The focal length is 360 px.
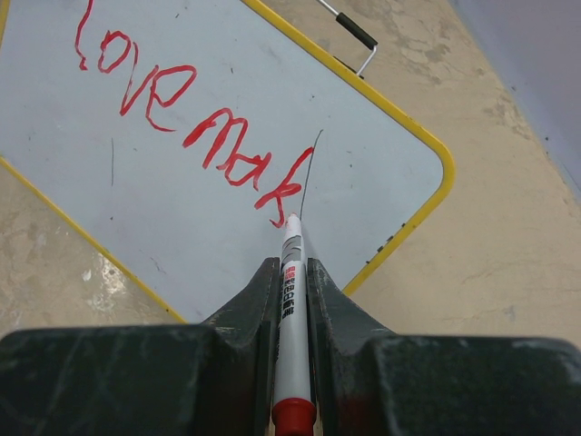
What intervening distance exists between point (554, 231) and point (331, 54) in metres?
0.38

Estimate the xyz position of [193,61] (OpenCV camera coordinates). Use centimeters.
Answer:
(-6.4, -10.0, 21.8)

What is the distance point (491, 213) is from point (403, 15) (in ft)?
1.10

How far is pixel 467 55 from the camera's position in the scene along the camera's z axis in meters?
0.54

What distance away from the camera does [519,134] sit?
49.8 cm

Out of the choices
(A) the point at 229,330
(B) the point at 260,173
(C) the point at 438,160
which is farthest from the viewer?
(B) the point at 260,173

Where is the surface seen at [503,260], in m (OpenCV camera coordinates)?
(0.245, 0.044, 0.422)

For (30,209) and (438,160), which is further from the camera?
(30,209)

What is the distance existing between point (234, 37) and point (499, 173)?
40.3 centimetres

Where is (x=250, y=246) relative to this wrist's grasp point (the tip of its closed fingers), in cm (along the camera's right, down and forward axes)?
(-3.0, -0.3, 9.0)

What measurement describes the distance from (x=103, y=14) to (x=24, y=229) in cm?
23.8

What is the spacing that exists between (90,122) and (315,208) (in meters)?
0.17

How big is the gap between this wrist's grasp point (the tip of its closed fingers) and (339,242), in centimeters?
7.6

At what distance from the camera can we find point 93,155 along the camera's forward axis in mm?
258

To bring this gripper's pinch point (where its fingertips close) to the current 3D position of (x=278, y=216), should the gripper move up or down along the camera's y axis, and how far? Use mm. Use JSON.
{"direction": "up", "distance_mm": 22}

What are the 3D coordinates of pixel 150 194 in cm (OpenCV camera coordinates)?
(-10.5, -2.0, 25.3)

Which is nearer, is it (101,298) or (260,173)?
(260,173)

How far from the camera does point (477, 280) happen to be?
0.41 m

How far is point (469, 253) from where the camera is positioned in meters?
0.42

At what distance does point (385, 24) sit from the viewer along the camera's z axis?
534mm

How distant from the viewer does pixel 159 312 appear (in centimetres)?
34.3

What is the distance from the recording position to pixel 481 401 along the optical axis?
3.1 centimetres

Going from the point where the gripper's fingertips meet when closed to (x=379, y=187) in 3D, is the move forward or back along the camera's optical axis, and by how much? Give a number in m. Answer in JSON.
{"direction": "forward", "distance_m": 0.056}

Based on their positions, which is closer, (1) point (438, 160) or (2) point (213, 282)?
(1) point (438, 160)

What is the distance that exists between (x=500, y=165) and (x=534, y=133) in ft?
0.32

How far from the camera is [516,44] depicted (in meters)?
0.53

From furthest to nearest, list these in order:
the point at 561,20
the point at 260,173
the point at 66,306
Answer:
the point at 561,20
the point at 66,306
the point at 260,173
